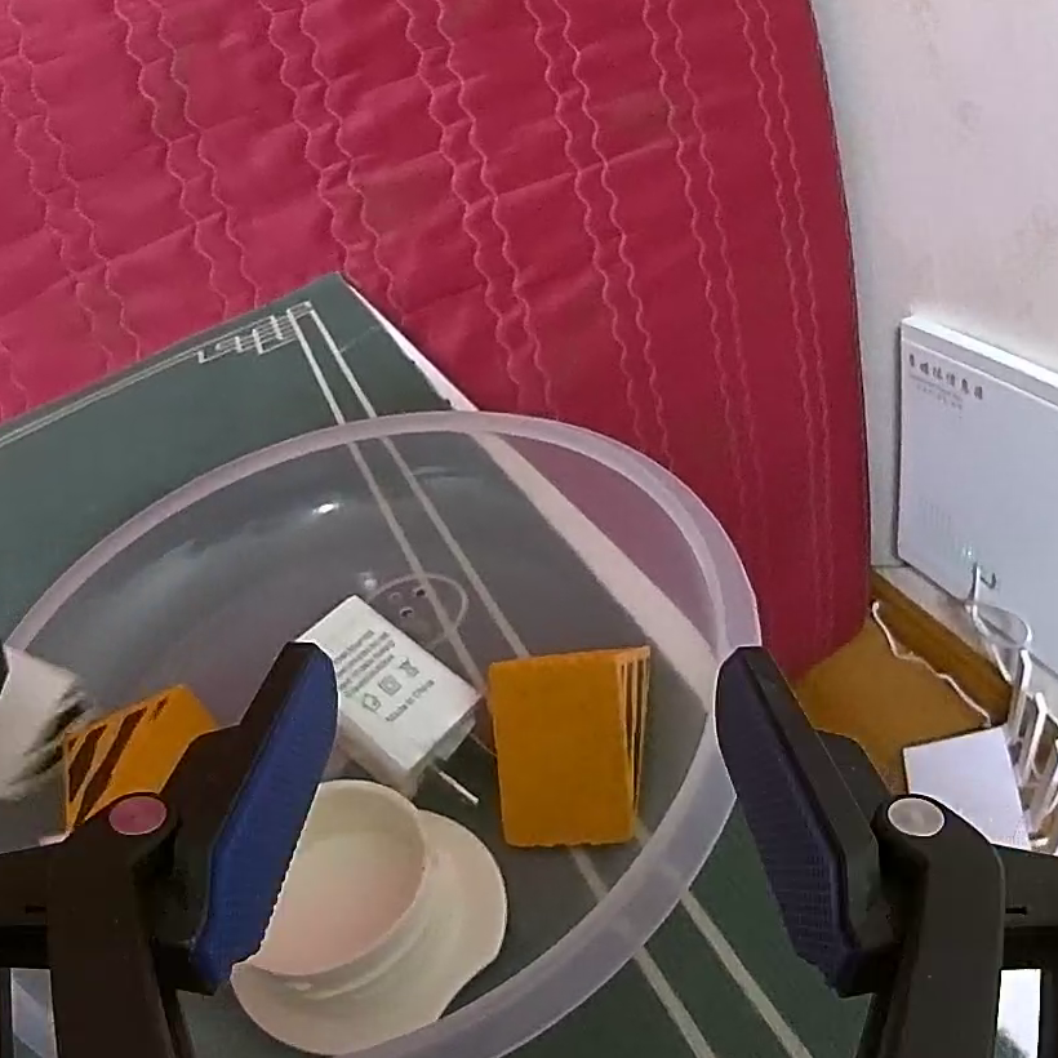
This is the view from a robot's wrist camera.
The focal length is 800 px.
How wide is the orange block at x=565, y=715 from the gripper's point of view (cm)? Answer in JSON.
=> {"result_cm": 3.3}
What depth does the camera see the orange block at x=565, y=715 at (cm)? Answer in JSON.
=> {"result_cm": 16.7}
